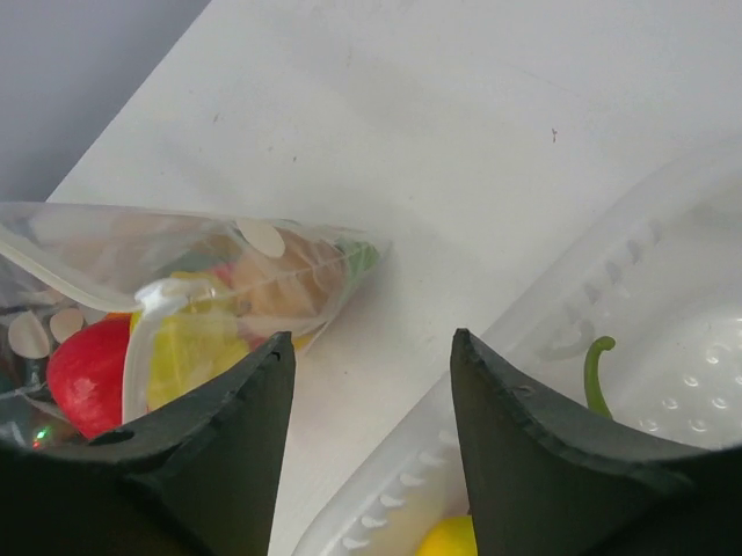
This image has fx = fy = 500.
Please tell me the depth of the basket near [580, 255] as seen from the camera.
198 millimetres
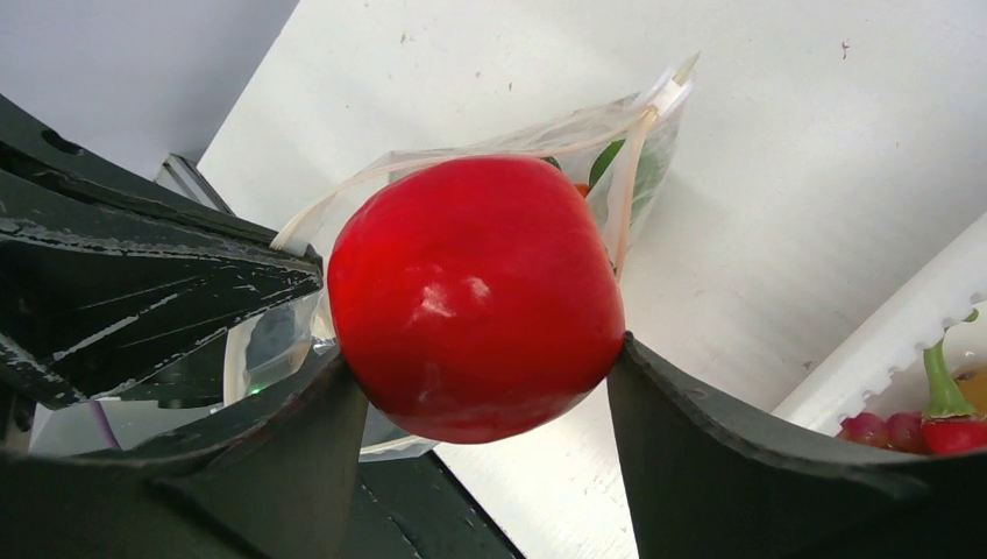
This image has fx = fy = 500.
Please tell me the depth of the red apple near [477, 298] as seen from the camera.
105 millimetres
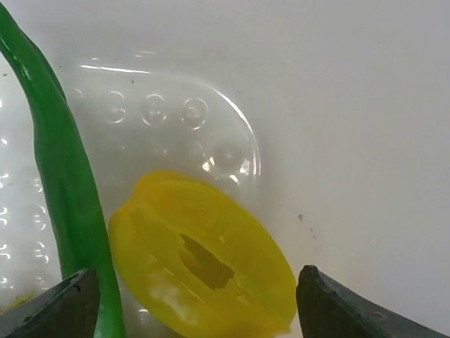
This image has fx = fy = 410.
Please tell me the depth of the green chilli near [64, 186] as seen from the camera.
150 millimetres
